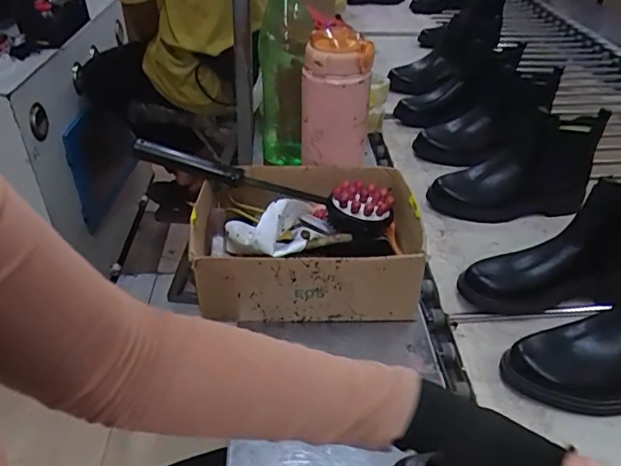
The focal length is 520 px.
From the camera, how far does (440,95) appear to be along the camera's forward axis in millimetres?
1105

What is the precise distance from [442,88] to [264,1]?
42.6 centimetres

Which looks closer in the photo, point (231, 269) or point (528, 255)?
point (231, 269)

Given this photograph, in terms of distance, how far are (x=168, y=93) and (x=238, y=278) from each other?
0.771m

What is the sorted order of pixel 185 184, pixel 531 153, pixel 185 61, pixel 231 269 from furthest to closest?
pixel 185 184, pixel 185 61, pixel 531 153, pixel 231 269

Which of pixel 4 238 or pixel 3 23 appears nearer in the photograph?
pixel 4 238

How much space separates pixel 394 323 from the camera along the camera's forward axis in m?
0.632

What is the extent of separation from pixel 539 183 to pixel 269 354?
24.87 inches

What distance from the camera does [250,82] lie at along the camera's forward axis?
0.969 meters

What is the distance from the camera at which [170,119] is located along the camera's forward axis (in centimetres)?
130.3

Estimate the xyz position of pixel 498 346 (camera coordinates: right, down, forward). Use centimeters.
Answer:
(23.5, 14.2, 64.6)

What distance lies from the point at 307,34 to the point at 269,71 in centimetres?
10.1

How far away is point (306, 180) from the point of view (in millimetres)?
708

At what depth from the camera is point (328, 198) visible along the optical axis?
0.693 meters

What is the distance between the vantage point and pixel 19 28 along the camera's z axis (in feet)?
4.186

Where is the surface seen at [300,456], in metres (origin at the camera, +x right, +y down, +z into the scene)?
(-0.010, 0.216, 0.497)

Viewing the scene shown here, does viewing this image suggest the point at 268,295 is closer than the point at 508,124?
Yes

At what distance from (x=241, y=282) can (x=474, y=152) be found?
55.9 centimetres

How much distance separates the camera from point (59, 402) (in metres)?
0.302

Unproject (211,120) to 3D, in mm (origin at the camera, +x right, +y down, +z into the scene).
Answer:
(-248, -280, 1289)

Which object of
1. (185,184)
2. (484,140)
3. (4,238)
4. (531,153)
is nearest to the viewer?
(4,238)

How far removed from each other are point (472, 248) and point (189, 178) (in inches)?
34.48

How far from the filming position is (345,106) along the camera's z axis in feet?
2.281
